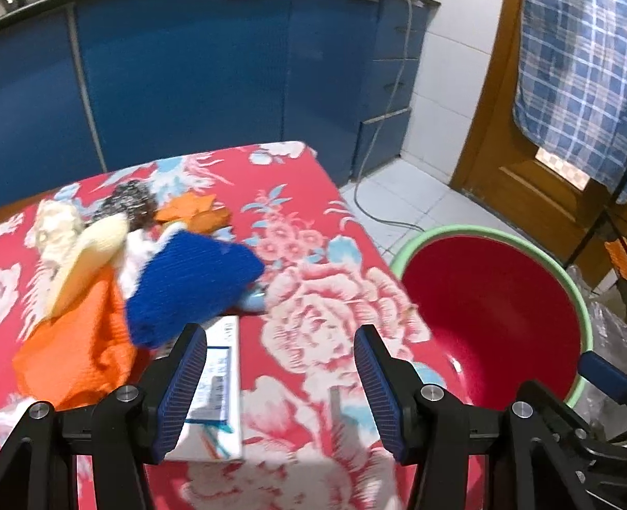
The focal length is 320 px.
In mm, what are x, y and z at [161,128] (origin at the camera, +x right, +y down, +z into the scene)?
(-296, -251, 543)

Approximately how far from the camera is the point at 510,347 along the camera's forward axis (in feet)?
1.250

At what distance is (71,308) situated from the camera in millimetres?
168

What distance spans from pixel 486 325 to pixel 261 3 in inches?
28.80

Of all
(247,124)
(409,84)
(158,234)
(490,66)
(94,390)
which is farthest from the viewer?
(409,84)

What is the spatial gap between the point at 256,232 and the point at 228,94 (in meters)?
0.495

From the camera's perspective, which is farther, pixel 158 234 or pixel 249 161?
pixel 249 161

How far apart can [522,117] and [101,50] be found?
4.220ft

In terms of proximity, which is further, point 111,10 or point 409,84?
point 409,84

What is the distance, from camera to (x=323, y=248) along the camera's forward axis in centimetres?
26.4

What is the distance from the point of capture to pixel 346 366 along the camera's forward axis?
19.5 cm

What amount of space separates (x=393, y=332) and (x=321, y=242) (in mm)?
97

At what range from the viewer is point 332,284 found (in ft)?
0.786

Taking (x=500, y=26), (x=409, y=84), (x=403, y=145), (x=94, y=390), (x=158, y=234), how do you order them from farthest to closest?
(x=403, y=145) → (x=409, y=84) → (x=500, y=26) → (x=158, y=234) → (x=94, y=390)

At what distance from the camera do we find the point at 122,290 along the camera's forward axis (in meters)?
0.180

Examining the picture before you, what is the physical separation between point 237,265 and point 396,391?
12.7 cm

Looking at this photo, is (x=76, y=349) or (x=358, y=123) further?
(x=358, y=123)

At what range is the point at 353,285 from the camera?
0.792 feet

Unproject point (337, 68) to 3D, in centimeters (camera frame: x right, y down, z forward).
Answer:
(8.1, -53.5, 80.8)

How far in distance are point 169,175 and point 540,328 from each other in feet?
1.575

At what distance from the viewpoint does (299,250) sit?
0.259 meters

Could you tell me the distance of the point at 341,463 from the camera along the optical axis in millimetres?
155

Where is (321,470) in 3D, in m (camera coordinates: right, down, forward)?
(0.007, 0.121, 0.151)
